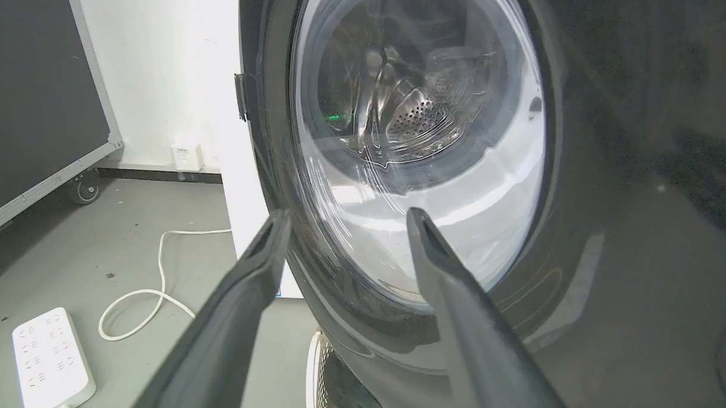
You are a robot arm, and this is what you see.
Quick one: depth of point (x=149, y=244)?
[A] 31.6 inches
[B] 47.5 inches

[A] 31.6 inches

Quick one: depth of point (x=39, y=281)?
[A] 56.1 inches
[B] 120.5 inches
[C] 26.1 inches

[C] 26.1 inches

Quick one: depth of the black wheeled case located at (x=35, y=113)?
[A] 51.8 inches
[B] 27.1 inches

[B] 27.1 inches

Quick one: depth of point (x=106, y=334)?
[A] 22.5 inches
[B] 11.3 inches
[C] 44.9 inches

[A] 22.5 inches

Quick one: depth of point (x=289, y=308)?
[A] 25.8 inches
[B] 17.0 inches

[A] 25.8 inches

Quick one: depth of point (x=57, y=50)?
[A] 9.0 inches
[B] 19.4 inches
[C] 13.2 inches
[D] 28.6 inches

[D] 28.6 inches

